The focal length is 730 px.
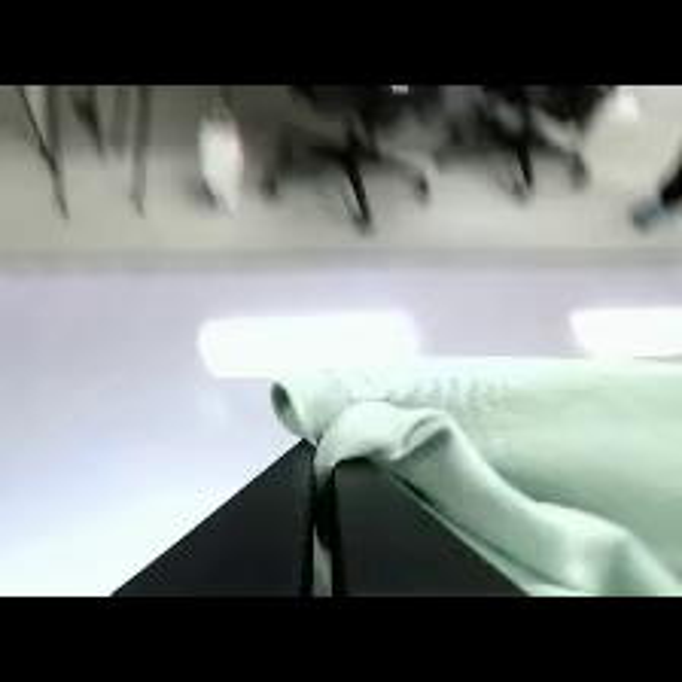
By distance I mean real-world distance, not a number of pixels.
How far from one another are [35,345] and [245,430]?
31.7cm

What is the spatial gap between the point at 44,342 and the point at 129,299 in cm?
14.3

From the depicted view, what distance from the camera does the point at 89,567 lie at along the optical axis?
750 millimetres

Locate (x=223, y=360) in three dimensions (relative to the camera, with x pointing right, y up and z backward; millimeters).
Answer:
(-129, -11, -1008)

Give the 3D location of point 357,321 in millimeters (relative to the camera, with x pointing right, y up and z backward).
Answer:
(60, 48, -1110)

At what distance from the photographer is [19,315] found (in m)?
1.026

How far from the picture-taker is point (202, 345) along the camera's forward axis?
1.026m

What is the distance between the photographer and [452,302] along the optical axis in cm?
117.0

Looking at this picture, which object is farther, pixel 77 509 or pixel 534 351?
pixel 534 351

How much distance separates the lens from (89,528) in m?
0.784

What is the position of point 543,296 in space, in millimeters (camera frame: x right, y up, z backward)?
(374, 93, -1212)

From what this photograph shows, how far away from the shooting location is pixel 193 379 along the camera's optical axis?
97.4 cm

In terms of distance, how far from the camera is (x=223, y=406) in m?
0.944

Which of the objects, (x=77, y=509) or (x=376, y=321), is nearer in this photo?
(x=77, y=509)

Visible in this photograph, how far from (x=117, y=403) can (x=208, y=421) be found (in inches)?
4.67

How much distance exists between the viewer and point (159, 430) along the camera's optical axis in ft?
2.952

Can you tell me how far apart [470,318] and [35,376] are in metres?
0.642

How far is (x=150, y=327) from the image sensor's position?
1.040 meters

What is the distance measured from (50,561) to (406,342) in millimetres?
574

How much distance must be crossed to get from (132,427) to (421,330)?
1.502 feet
